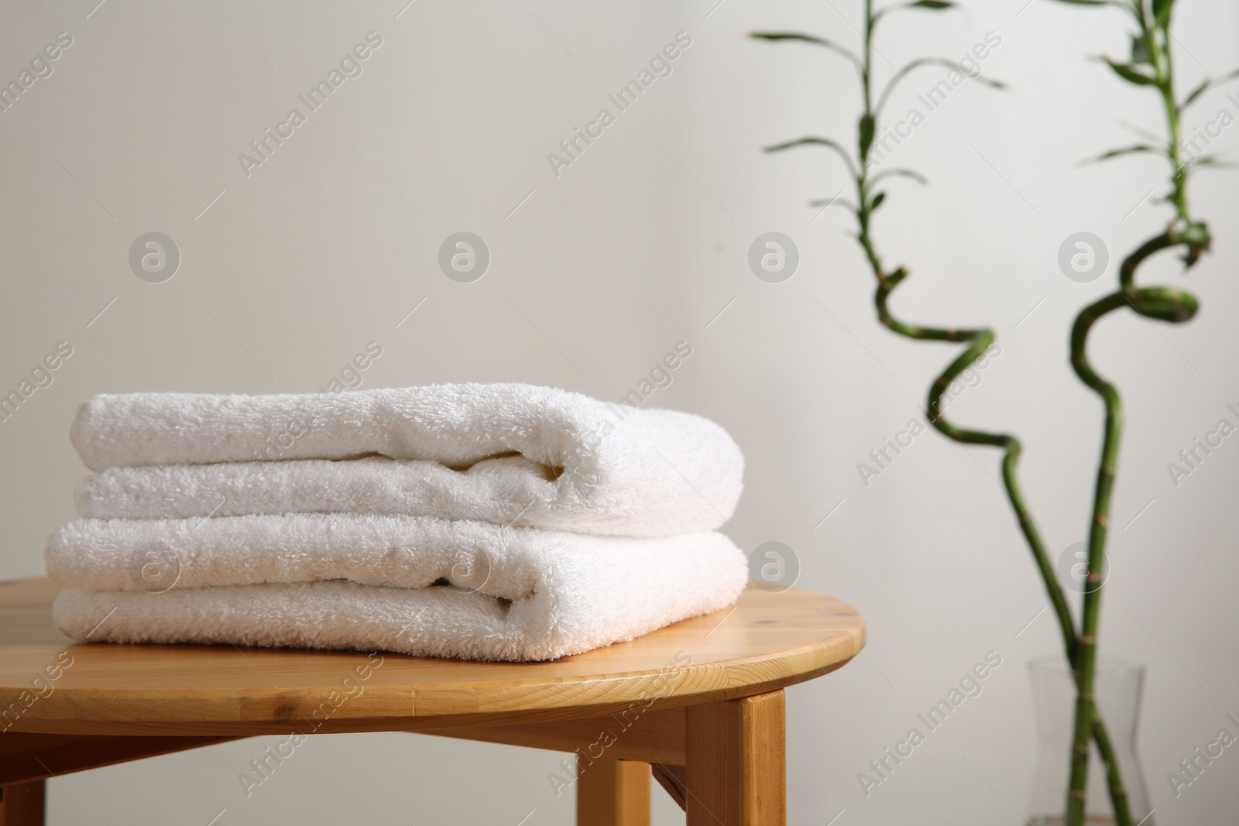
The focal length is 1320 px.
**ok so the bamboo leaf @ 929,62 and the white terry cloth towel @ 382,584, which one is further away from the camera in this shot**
the bamboo leaf

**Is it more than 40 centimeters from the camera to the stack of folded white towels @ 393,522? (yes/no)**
yes

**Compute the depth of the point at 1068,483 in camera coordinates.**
roughly 132.0 centimeters

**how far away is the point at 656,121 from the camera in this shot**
roughly 140.6 centimeters

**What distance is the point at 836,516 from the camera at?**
roughly 137.0 centimeters

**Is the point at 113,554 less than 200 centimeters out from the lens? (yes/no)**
yes

